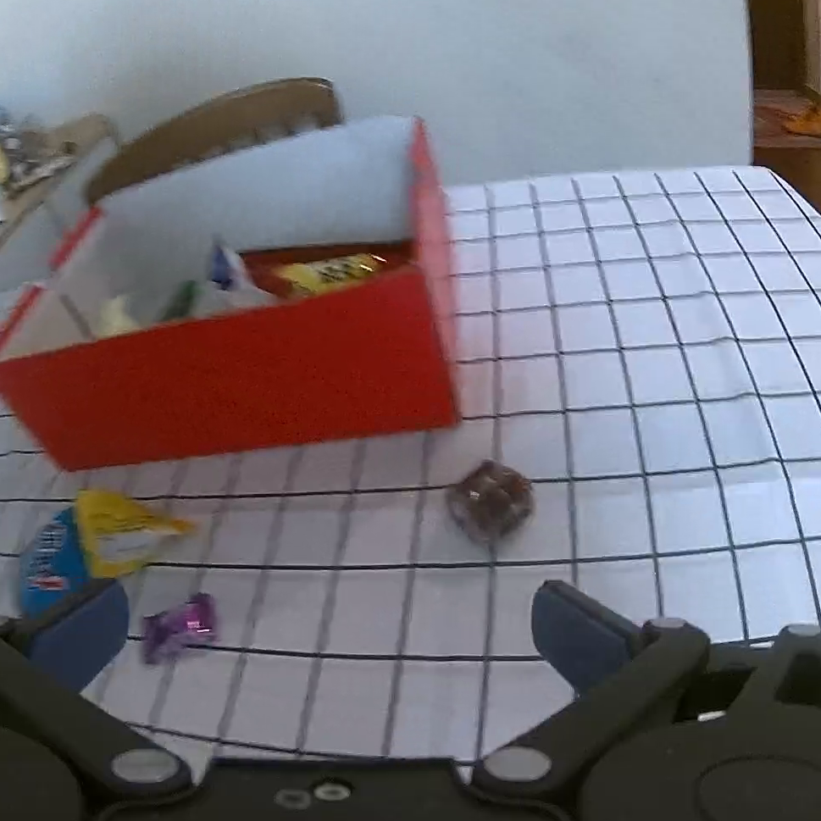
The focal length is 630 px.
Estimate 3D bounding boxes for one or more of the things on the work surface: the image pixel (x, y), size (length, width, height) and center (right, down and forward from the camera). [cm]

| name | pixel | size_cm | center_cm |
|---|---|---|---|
| brown wrapped candy | [494, 500] | [3.6, 2.9, 2.5] | [3.9, 4.5, 29.2] |

